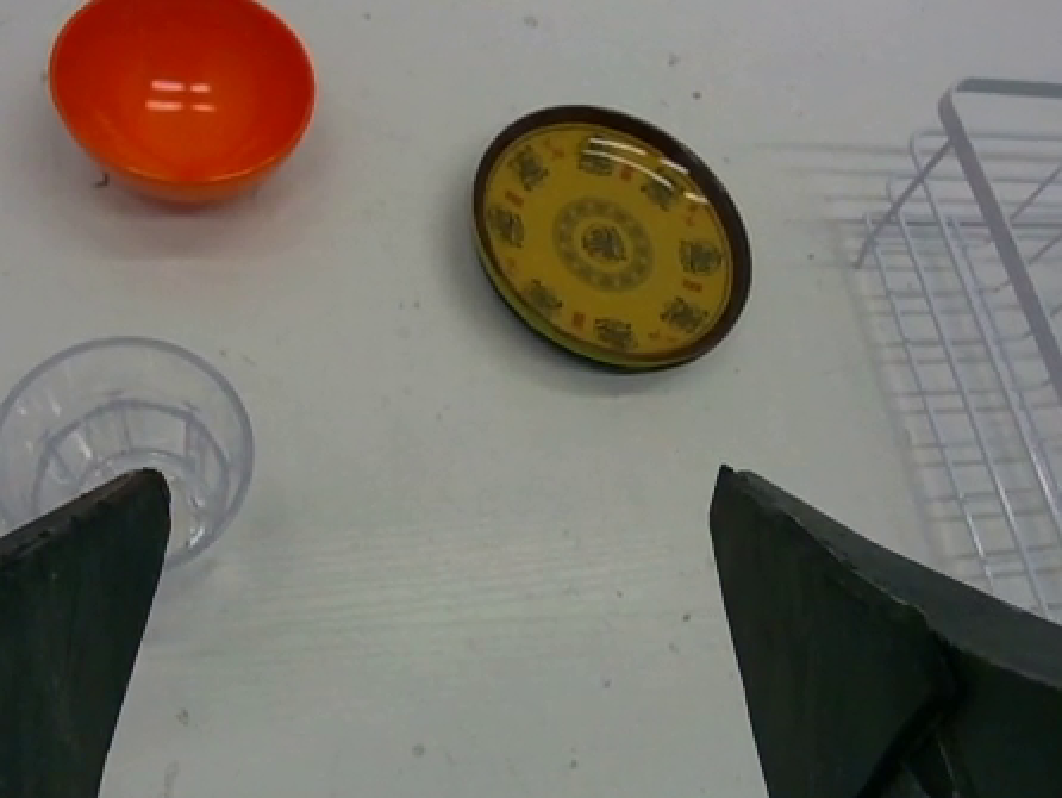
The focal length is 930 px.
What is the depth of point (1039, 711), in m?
0.061
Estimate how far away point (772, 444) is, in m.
0.469
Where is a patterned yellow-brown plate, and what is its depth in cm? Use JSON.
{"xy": [613, 241], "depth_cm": 47.7}
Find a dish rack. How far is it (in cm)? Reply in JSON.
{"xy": [1046, 258], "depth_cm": 57.6}
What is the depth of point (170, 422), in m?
0.381
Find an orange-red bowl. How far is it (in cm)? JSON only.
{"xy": [184, 86], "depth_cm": 43.6}
